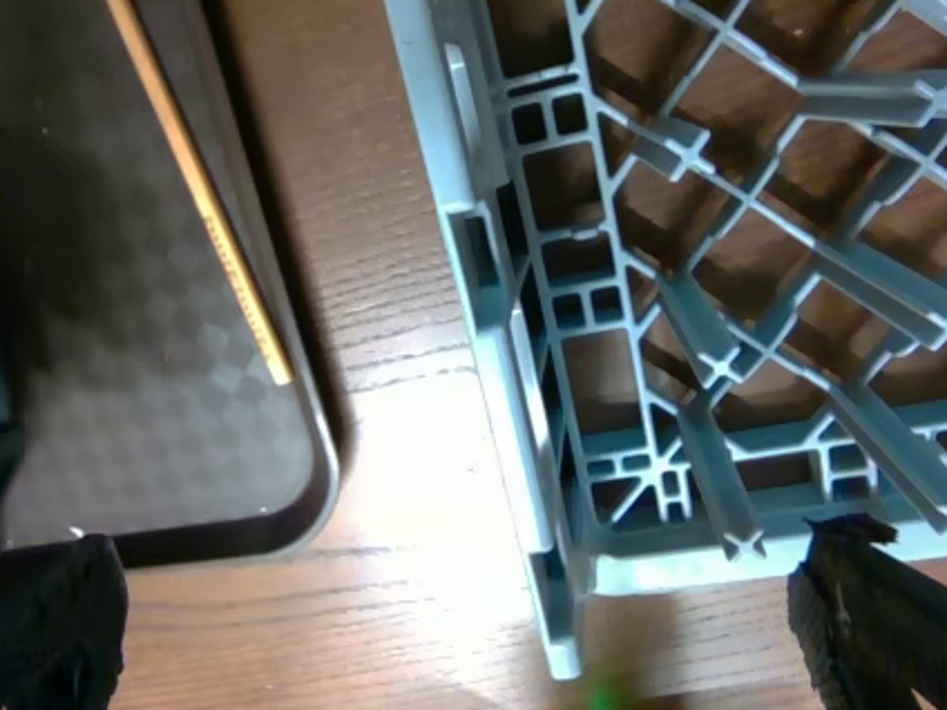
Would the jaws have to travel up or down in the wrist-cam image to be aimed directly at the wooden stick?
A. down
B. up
B.

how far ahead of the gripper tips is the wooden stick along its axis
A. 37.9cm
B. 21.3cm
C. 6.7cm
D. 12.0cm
B.

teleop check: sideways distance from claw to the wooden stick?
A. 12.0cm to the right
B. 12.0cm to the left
B.

